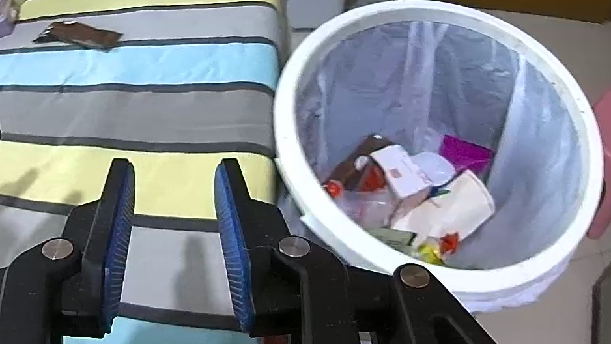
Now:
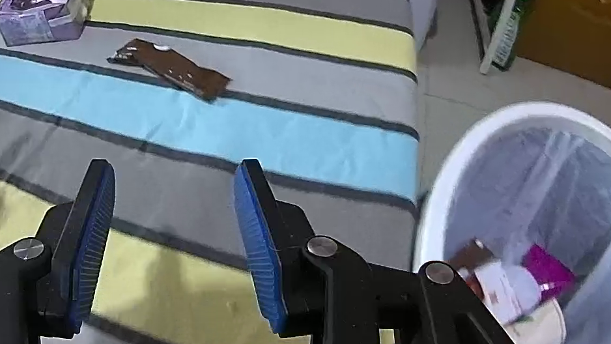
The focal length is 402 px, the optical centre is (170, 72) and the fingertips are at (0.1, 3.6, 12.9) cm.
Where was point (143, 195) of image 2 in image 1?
[61, 120]
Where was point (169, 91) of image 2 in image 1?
[78, 51]
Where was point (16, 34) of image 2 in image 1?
out of view
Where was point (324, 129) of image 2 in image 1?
[194, 50]
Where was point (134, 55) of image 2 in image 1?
[51, 32]
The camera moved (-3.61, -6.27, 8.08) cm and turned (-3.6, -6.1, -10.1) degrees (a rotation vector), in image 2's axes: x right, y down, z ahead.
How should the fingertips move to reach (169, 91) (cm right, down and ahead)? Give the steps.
Match in image 1: (78, 51)
Lens distortion: small
Without the rotation = (78, 51) rotated by (3.6, 6.1, 10.1) degrees = (129, 14)
Parallax in y = 14 - 91 = -77 px
Pixels from centre = 14 - 72 = -58 px
Depth = (focal length * move down - pixels from centre * move ahead) / parallax = (402 * (-6.27) - (-58) * 8.08) / (-77) = (-2520.54 - (-468.64)) / (-77) = -2051.9 / (-77) = 26.6 cm
Right of the camera = (x - centre x) * depth / focal length = (169 - 170) * 26.6 / 402 = -0.1 cm
Down from the camera = (y - centre y) * depth / focal length = (91 - 72) * 26.6 / 402 = 1.3 cm
Offset = (right, down, depth) - fingertips = (-0.1, 1.3, 26.6) - (0.1, 3.6, 12.9) = (-0.2, -2.3, 13.7) cm
Between the fingers? no
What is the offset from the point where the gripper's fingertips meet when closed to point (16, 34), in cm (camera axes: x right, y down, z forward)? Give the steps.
Match in image 1: out of view, so can't triangulate
Estimated depth ≈ 32.1 cm
Right of the camera ≈ -13.0 cm
Down from the camera ≈ -3.2 cm
Offset = (right, down, depth) - fingertips = (-13.0, -3.2, 32.1) - (0.1, 3.6, 12.9) = (-13.1, -6.8, 19.2) cm
Between the fingers? no
